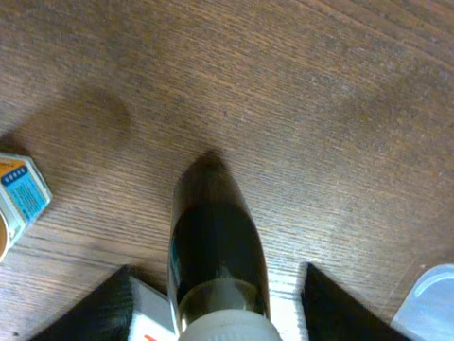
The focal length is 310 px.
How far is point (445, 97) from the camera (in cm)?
16.1
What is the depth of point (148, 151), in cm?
15.5
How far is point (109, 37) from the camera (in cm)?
13.7
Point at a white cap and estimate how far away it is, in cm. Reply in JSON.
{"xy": [231, 325], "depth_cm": 6.9}
